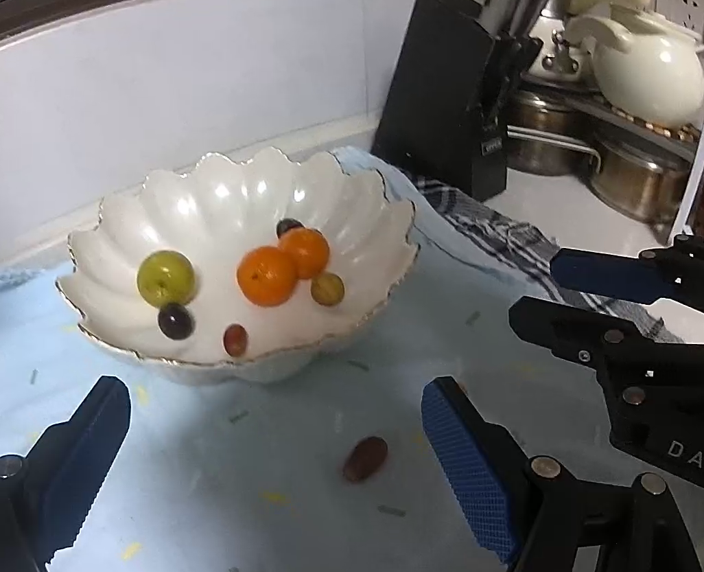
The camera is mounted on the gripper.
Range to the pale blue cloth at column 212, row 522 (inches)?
8.0 in or so.

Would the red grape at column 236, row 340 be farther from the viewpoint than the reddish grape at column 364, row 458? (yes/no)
yes

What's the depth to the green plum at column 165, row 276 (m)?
I'd say 0.300 m.

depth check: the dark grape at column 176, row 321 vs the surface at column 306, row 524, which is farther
The dark grape at column 176, row 321 is the more distant one.

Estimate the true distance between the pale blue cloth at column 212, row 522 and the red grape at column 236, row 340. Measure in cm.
Best guess: 13.0 cm.

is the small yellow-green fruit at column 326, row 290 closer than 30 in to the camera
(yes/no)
yes

